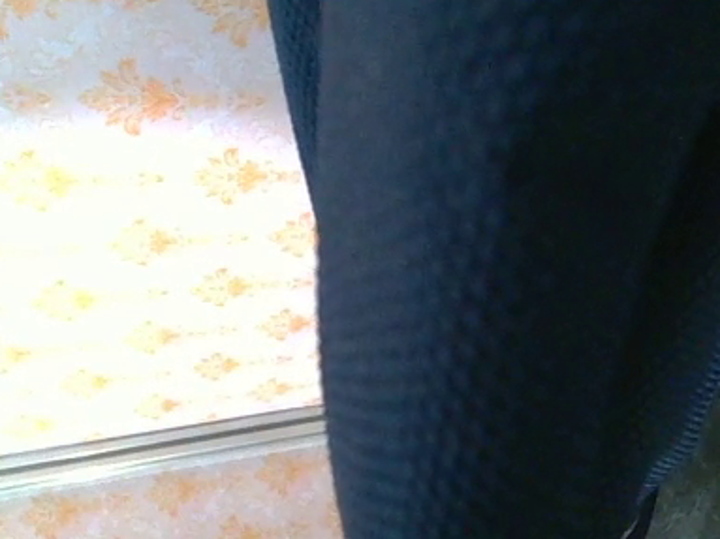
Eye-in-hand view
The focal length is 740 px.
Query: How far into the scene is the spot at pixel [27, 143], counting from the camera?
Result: ~0.479 meters
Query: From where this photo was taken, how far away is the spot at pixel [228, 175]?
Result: ~0.543 meters
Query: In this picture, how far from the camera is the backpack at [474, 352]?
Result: ~0.050 meters
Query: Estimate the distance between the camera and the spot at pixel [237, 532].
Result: ~0.833 meters
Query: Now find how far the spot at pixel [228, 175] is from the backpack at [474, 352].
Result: ~0.509 meters
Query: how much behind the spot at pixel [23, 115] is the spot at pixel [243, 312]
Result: ~0.238 meters
